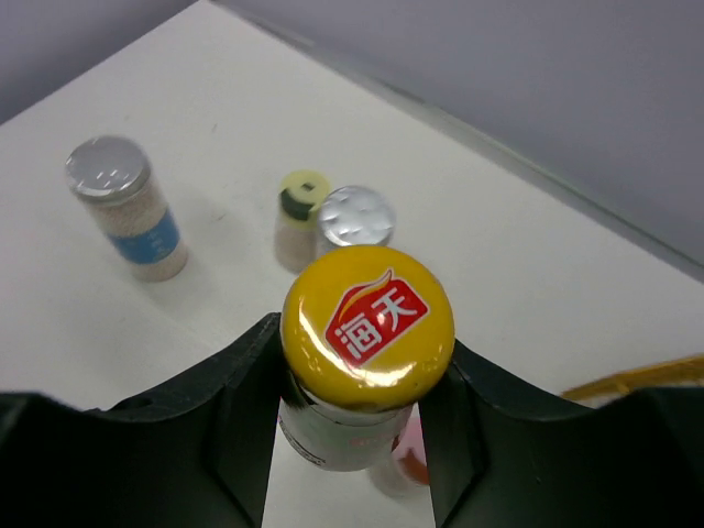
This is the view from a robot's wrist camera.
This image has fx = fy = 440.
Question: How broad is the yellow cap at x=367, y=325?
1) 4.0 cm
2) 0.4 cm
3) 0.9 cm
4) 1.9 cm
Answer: 1)

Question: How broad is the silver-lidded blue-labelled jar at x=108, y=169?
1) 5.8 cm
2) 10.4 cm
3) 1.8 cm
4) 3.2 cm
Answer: 1)

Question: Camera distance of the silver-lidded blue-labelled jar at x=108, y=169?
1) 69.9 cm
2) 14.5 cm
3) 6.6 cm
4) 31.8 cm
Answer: 4)

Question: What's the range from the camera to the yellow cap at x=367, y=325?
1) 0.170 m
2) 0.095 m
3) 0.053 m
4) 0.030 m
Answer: 2)

